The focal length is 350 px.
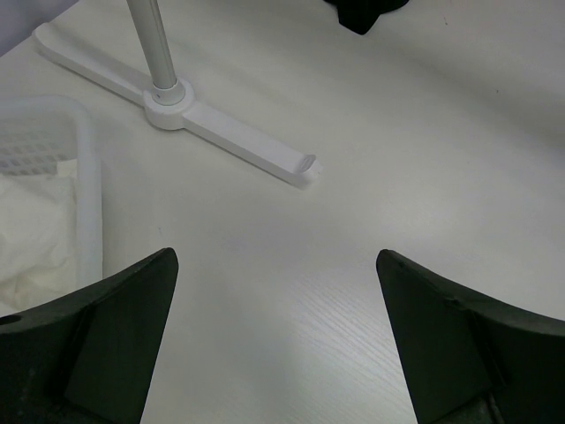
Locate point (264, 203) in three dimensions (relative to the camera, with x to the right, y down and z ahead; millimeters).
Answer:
(-21, -12, 365)

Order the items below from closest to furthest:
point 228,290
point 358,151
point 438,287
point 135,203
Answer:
point 438,287 → point 228,290 → point 135,203 → point 358,151

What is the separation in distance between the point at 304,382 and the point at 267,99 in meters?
0.31

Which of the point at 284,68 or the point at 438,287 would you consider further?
the point at 284,68

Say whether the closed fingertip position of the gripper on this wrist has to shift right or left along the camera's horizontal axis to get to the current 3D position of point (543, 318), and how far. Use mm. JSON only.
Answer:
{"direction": "right", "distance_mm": 61}

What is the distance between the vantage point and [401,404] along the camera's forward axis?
0.30 m

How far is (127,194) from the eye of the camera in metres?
0.36

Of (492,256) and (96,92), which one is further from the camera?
(96,92)

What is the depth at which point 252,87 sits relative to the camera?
417 millimetres

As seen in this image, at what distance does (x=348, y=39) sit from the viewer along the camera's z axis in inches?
17.79

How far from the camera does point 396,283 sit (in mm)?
128

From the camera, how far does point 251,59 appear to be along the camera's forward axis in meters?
0.43

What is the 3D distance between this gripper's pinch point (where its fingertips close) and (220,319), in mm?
198

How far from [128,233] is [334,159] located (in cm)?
23.2

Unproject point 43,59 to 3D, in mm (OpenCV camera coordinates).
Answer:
(-295, -191, 418)

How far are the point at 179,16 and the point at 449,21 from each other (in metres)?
0.37

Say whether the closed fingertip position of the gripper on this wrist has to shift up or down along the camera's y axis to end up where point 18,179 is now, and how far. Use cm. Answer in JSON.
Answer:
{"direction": "up", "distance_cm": 4.8}

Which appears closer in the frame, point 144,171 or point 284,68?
point 144,171

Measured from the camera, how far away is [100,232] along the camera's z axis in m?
0.25

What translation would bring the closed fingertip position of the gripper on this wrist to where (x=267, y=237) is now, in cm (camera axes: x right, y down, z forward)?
(-1.5, 0.3, 20.3)

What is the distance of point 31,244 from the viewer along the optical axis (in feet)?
0.82

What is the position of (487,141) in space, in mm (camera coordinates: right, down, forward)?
(242, -87, 405)

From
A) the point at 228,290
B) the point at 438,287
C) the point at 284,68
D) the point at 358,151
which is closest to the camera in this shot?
the point at 438,287

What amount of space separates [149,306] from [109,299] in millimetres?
28

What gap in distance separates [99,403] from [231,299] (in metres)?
0.25

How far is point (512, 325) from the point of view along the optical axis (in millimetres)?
70

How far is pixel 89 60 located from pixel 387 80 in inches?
14.13
